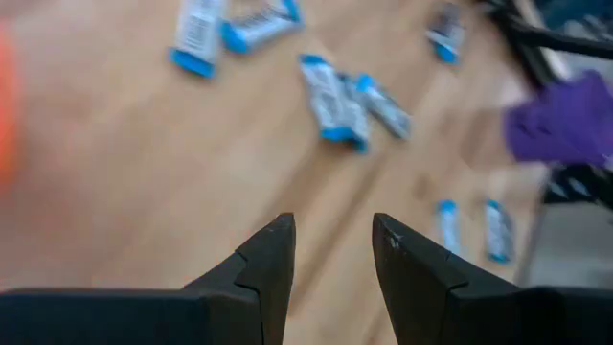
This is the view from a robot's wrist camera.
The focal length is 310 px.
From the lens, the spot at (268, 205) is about 29 cm away.
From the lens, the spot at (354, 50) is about 37 cm away.
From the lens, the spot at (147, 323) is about 4 cm away.
